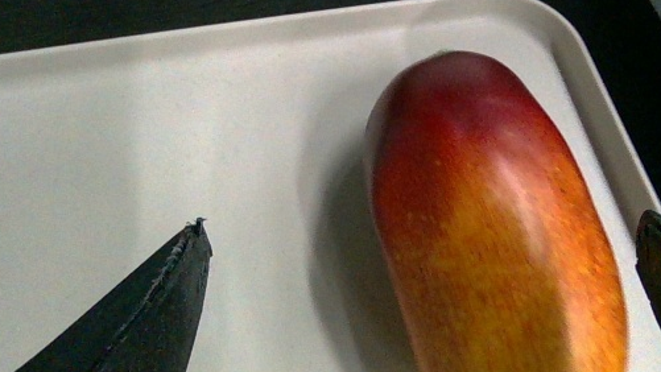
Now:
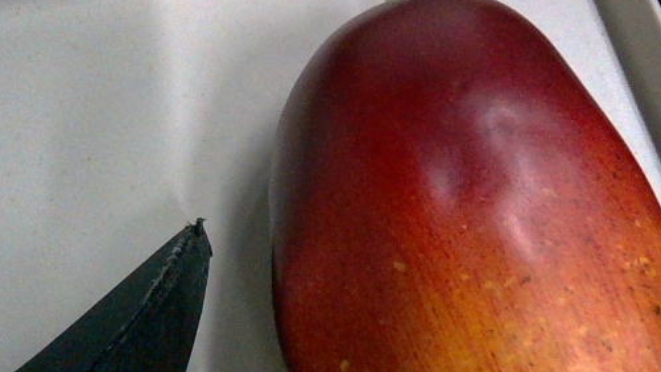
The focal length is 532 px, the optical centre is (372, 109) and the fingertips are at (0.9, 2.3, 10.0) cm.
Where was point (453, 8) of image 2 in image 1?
[471, 54]
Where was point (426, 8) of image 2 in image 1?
[453, 58]
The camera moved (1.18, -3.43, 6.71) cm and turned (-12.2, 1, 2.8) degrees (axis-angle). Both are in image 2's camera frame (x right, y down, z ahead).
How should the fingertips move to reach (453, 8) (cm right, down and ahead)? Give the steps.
Match in image 1: (471, 54)
Lens distortion: small
Corrected for the turn = (471, 54) rotated by (12.2, -1, -2.8) degrees = (460, -69)
Shift in y = -69 − 8 = -77 px
Pixels from centre = -69 − 109 = -178 px
Depth = (focal length × move down − pixels from centre × move ahead) ÷ shift = (532 × (-3.43) − (-178) × 6.71) ÷ (-77) = (-1824.76 − (-1194.38)) ÷ (-77) = -630.38 ÷ (-77) = 8.2 cm
Right of the camera = (x − centre x) × depth ÷ focal length = (453 − 372) × 8.2 ÷ 532 = 1.2 cm
Down from the camera = (y − centre y) × depth ÷ focal length = (8 − 109) × 8.2 ÷ 532 = -1.6 cm
From the fingertips = (right, down, depth) − fingertips = (1.2, -1.6, 8.2) − (0.9, 2.3, 10.0) = (0.3, -3.9, -1.8) cm
Between the fingers? no
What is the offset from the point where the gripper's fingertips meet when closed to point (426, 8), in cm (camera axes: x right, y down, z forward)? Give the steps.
Match in image 1: (453, 58)
Lens distortion: small
Corrected for the turn = (453, 58) rotated by (12.2, -1, -2.8) degrees = (441, -64)
Shift in y = -64 − 8 = -72 px
Pixels from centre = -64 − 109 = -173 px
Depth = (focal length × move down − pixels from centre × move ahead) ÷ shift = (532 × (-3.43) − (-173) × 6.71) ÷ (-72) = (-1824.76 − (-1160.83)) ÷ (-72) = -663.93 ÷ (-72) = 9.2 cm
Right of the camera = (x − centre x) × depth ÷ focal length = (426 − 372) × 9.2 ÷ 532 = 0.9 cm
Down from the camera = (y − centre y) × depth ÷ focal length = (8 − 109) × 9.2 ÷ 532 = -1.7 cm
From the fingertips = (right, down, depth) − fingertips = (0.9, -1.7, 9.2) − (0.9, 2.3, 10.0) = (0.0, -4.0, -0.8) cm
Between the fingers? no
